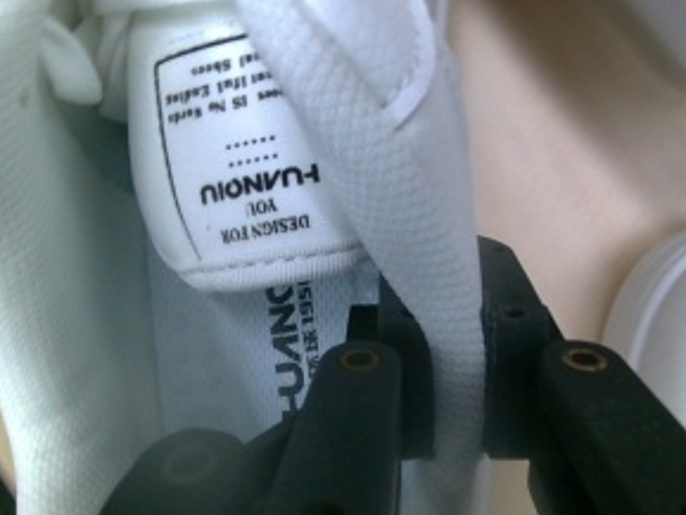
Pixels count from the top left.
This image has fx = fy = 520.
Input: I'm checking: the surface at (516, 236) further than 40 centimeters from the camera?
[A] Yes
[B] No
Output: B
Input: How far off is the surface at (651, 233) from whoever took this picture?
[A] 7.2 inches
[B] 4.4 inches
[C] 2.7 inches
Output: A
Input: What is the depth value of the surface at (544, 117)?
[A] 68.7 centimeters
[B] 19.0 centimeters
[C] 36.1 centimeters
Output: B
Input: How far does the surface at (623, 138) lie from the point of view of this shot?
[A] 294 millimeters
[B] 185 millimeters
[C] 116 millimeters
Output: B
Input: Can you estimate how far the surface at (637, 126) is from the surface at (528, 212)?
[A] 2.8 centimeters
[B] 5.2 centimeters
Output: B
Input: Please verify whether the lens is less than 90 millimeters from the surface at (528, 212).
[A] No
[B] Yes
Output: A
